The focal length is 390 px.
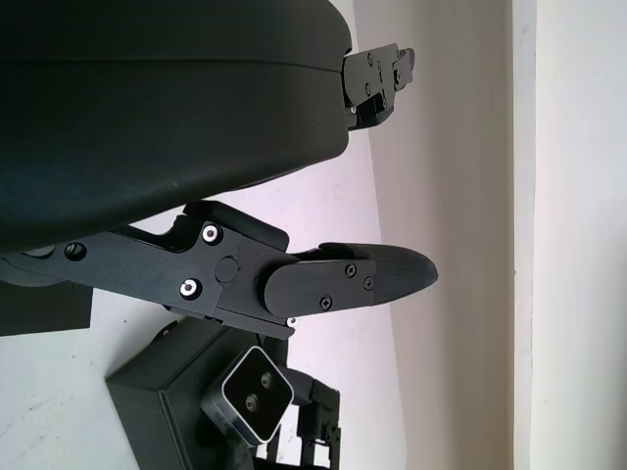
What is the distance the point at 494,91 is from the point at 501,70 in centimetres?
2.4

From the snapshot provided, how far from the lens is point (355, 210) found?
1.482 feet

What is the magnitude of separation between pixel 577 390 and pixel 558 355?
65 millimetres

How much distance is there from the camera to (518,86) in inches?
16.89

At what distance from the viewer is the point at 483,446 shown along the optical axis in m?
0.630

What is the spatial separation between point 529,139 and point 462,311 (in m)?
0.255

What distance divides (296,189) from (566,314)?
0.446 meters

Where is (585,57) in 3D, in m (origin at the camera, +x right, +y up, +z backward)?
(0.306, 0.196, -0.427)

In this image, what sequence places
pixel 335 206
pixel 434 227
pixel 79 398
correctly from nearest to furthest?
pixel 79 398 → pixel 335 206 → pixel 434 227

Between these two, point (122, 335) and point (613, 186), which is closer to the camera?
point (122, 335)

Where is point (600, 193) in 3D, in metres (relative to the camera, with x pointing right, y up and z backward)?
(0.354, 0.047, -0.468)

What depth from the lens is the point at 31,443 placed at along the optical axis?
0.148 metres

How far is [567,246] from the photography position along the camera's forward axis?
498 millimetres

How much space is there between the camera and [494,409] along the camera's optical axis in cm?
60.1

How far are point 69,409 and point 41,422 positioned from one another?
0.010 metres

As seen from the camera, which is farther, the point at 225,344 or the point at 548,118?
the point at 548,118

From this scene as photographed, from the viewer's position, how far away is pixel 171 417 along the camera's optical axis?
6.50 inches

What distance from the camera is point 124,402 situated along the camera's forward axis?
17.2 cm

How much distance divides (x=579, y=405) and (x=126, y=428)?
646mm

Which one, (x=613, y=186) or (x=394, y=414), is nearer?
(x=613, y=186)

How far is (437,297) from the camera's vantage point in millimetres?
563

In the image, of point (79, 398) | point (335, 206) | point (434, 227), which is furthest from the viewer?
point (434, 227)

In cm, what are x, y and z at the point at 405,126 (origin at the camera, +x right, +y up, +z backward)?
(12.0, 13.6, -49.7)
